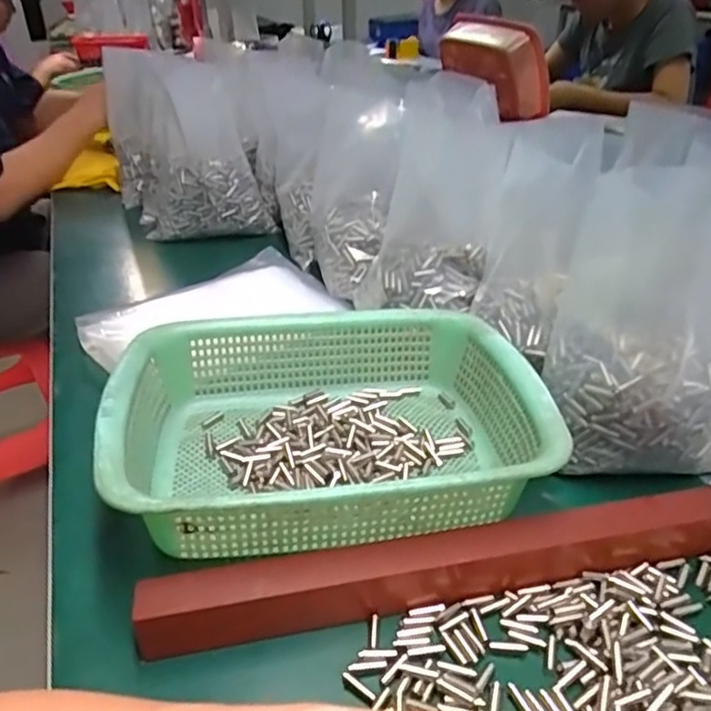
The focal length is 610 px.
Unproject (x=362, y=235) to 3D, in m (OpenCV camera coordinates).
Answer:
(0.008, -0.136, 0.692)

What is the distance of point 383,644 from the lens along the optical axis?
353mm

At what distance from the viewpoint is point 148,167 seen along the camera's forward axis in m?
0.887

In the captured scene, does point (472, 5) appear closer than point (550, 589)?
No

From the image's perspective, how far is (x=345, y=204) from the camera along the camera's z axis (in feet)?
2.301

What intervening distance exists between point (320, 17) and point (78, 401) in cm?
151.6

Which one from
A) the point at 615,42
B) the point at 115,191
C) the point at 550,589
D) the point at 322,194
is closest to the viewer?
the point at 550,589

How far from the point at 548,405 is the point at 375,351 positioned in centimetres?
17.3

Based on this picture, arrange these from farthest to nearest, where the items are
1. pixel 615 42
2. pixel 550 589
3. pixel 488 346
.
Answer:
pixel 615 42
pixel 488 346
pixel 550 589

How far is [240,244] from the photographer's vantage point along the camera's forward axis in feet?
2.856

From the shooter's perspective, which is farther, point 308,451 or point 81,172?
point 81,172

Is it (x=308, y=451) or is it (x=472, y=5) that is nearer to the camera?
(x=308, y=451)

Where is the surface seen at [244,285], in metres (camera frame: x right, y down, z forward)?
(-0.127, -0.080, 0.701)

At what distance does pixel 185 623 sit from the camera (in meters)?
0.330

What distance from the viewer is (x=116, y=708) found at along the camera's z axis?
0.266 metres

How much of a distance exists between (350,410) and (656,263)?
26.6 cm

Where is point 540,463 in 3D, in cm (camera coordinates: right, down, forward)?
(11.1, 6.5, 36.8)

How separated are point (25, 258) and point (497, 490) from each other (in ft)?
3.437

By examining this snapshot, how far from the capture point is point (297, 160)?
81.1 centimetres

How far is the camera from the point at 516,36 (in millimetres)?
1207

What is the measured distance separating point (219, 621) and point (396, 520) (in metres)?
0.119

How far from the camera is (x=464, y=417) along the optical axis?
51.8 centimetres

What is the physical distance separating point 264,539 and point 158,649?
0.081m
